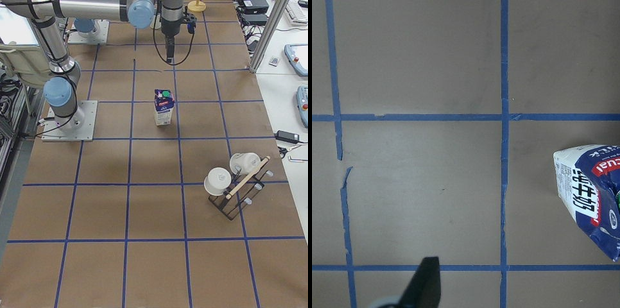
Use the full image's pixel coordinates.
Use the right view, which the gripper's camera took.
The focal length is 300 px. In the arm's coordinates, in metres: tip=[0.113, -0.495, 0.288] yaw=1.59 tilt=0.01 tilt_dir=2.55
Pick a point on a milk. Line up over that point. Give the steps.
Milk: at (610, 198)
Where the gripper would land: (513, 173)
Gap right in the picture ≈ 0.082 m
Gap up in the picture ≈ 0.005 m (measured parallel to the ground, though from here the point appears below the landing spot)
Picture right, in the arm's axes = (cos(yaw), sin(yaw)) = (cos(1.59), sin(1.59)) = (-0.019, 1.000)
Picture up, in the arm's axes = (-sin(yaw), cos(yaw)) = (-1.000, -0.019)
Move = gap right * picture right + gap up * picture up = 0.082 * (-0.019, 1.000) + 0.005 * (-1.000, -0.019) = (-0.007, 0.082) m
New position = tip + move = (0.113, -0.495) + (-0.007, 0.082) = (0.106, -0.413) m
Distance to move = sqrt((-0.007)^2 + 0.082^2) = 0.082 m
Already lined up (within 0.02 m)? 0.082 >= 0.02, so no
